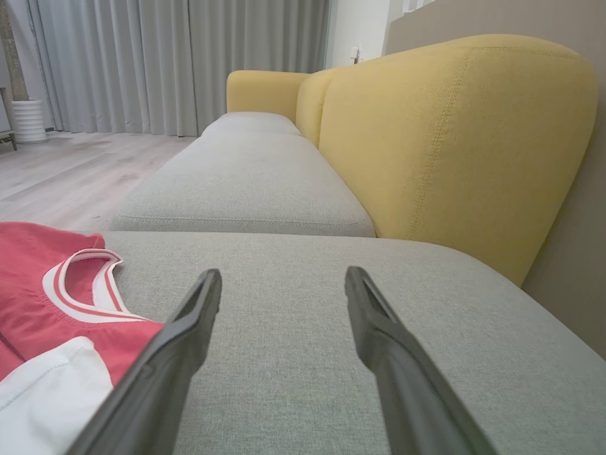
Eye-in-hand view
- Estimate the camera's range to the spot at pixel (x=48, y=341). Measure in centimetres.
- roughly 19.0 cm
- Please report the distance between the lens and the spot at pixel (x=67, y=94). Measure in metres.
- roughly 3.297 m
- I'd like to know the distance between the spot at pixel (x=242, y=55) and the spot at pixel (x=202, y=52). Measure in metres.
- roughly 0.420 m
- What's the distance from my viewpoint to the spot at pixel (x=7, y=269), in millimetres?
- roughly 239 mm
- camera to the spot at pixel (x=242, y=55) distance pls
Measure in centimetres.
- roughly 340.6 cm
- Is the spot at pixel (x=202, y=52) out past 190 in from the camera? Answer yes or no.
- no
